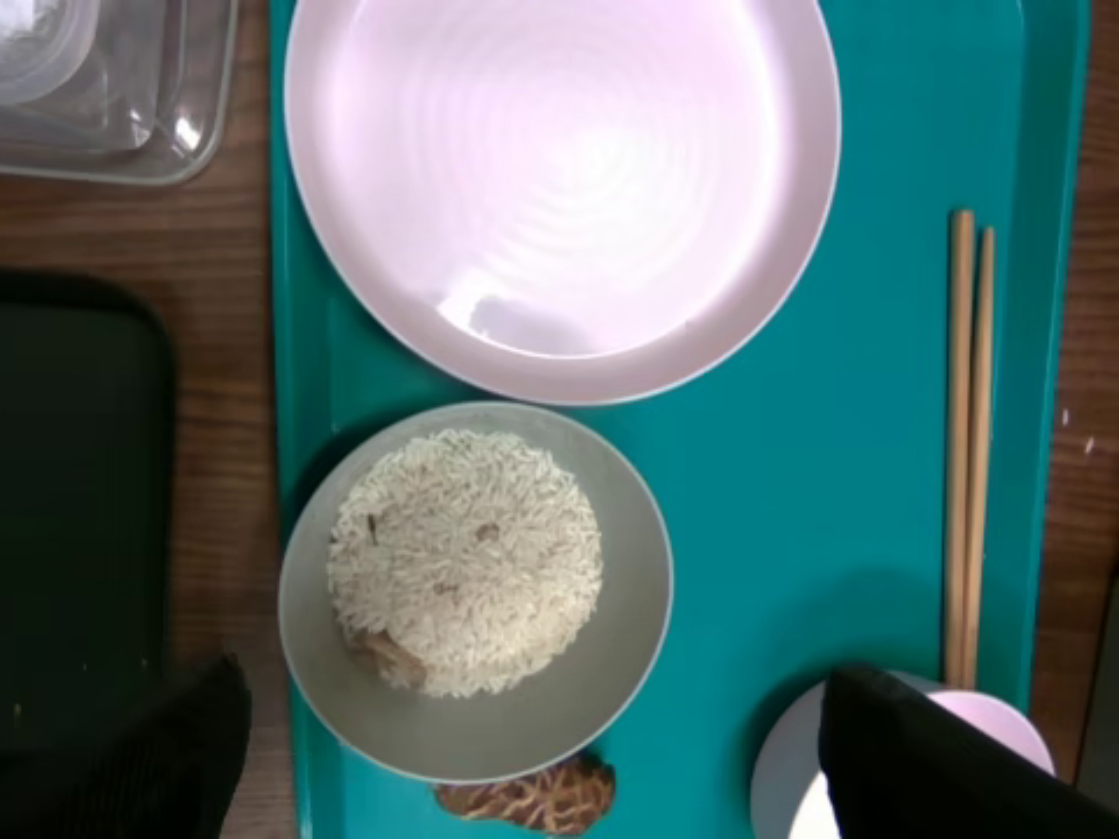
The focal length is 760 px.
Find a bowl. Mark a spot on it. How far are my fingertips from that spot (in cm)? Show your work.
Where the fingertips would meet: pixel (530, 690), depth ≈ 9.5 cm
Bowl: pixel (486, 737), depth ≈ 25.6 cm
Forward = object depth - fingertip depth = 25.6 - 9.5 = 16.1 cm
Right of the fingertips ≈ -1.7 cm
Down from the fingertips ≈ 7.3 cm
Straight-line distance = sqrt(forward^2 + right^2 + down^2) = sqrt(16.1^2 + (-1.7)^2 + 7.3^2) = 17.8 cm
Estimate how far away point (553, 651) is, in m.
0.27
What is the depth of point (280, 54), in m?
0.24
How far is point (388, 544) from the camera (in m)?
0.25
